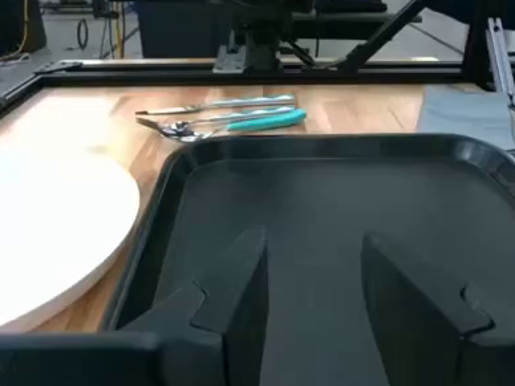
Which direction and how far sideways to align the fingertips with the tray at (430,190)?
0.132 m to the right
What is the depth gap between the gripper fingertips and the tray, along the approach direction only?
0.274 m
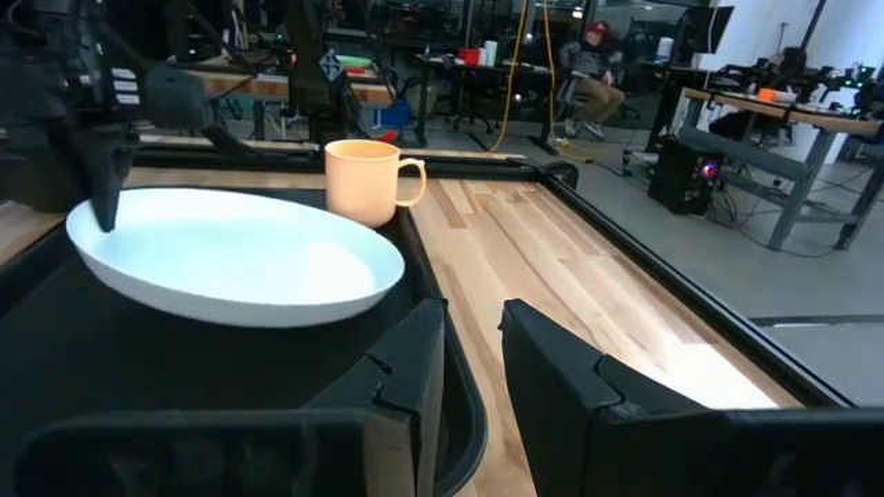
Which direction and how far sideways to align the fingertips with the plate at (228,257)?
0.205 m to the left
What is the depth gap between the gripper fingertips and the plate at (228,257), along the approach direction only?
0.286 m
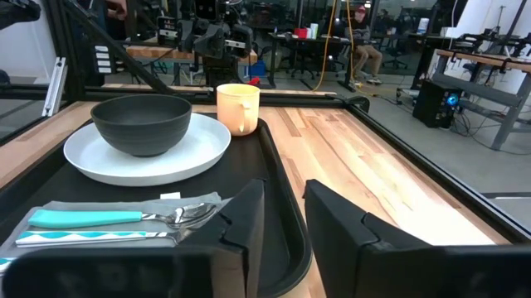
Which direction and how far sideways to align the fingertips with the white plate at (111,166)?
0.237 m to the left
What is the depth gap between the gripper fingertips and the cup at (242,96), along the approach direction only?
0.401 m
